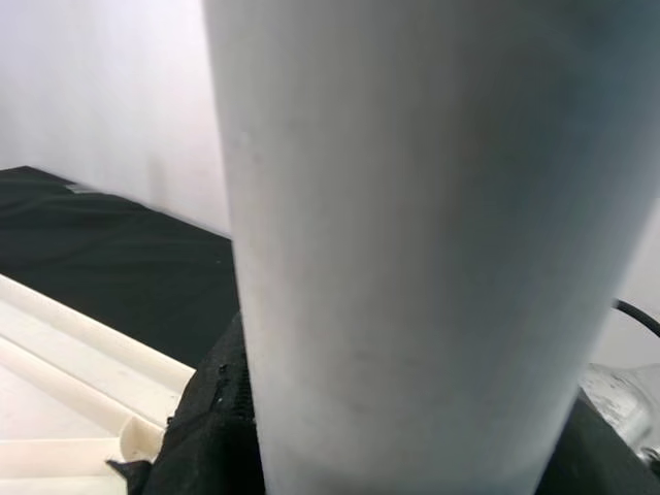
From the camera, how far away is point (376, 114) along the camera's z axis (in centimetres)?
3.8

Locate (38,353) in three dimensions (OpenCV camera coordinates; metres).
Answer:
(-0.251, 0.093, 0.360)

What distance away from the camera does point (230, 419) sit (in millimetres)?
63

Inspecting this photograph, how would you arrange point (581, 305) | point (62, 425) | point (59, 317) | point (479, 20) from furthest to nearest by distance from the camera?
point (59, 317) → point (62, 425) → point (581, 305) → point (479, 20)

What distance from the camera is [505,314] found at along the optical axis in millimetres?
45

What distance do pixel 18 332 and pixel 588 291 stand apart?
1.515ft

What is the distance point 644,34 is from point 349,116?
0.028 meters

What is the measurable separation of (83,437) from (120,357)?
3.25 inches

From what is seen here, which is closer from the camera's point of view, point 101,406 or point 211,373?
point 211,373

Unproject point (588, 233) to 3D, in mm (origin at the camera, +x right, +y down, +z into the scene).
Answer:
(28, -1, 46)

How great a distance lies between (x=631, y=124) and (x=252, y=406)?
0.195ft

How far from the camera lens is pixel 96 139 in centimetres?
75.8

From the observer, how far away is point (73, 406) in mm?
311

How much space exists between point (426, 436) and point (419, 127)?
3.7 cm

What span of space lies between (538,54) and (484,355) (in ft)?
0.101

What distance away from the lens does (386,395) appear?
49 millimetres

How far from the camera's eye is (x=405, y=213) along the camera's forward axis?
4.1 cm

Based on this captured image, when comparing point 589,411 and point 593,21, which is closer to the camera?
point 593,21

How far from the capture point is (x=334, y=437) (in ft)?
0.175

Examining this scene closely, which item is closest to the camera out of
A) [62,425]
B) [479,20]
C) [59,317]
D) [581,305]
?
[479,20]

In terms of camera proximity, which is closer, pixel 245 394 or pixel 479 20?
pixel 479 20

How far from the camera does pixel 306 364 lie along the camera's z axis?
52 millimetres

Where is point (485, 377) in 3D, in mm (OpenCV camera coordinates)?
(18, 15, 48)
